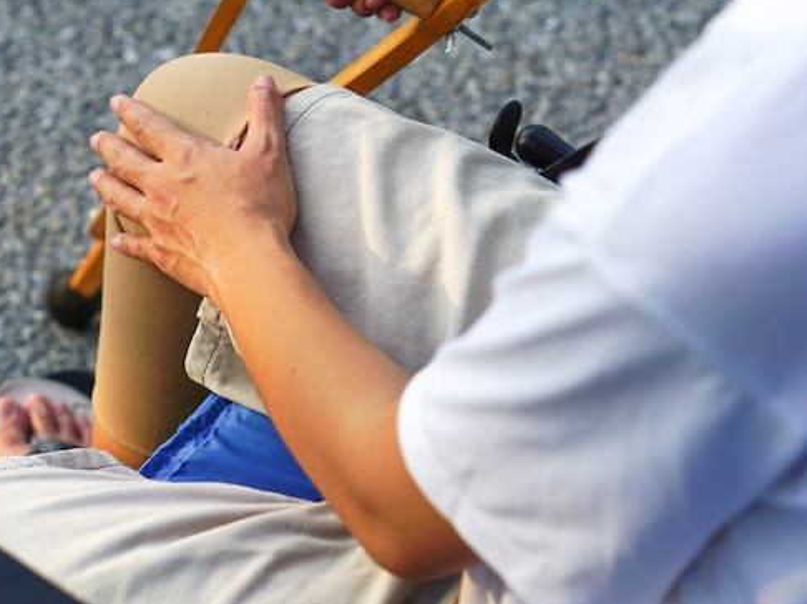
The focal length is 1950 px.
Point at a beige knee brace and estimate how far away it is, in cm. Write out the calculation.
Location: (153, 296)
Edges: (120, 458), (216, 53)
Span in the image = √((216 - 120)² + (458 - 53)²) = 416 px
True span ≈ 32.0 cm
Depth = focal length × true span / span in the image = 1950 × 32.0 / 416 = 150.0 cm
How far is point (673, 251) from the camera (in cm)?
97.7
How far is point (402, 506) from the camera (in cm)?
114.5
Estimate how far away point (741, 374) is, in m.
0.993
